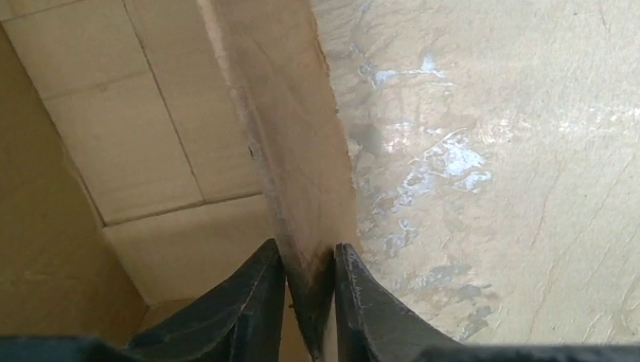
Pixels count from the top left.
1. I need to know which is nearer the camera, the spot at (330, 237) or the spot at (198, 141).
the spot at (330, 237)
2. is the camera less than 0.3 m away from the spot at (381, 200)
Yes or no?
yes
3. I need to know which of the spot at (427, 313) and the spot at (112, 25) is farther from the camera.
the spot at (427, 313)
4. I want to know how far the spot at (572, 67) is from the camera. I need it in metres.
0.205 m
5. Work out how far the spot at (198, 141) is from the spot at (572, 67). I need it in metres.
0.185 m
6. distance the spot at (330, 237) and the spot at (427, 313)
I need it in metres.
0.168 m
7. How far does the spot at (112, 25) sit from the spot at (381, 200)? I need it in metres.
0.161 m
